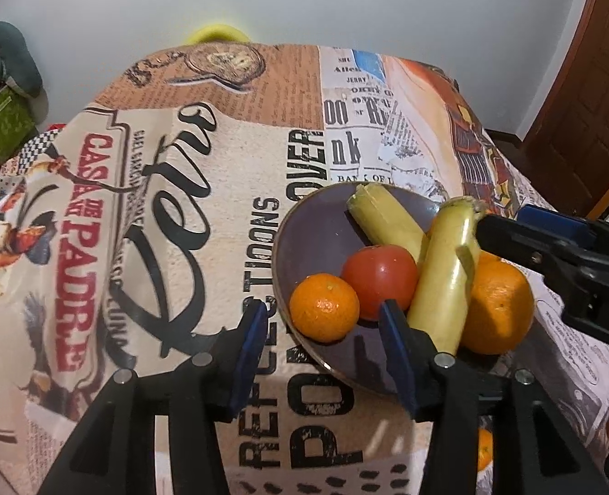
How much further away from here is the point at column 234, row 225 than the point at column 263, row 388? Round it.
8 centimeters
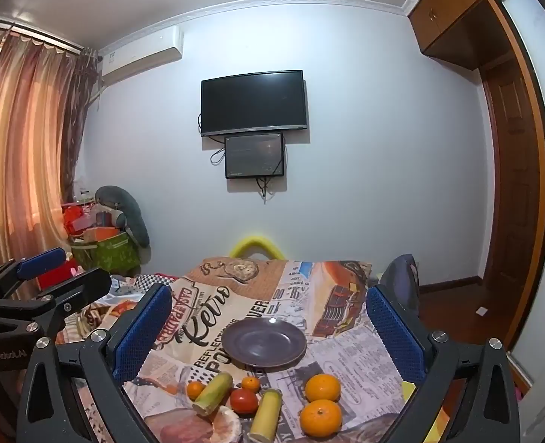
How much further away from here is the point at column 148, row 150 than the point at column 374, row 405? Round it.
132 centimeters
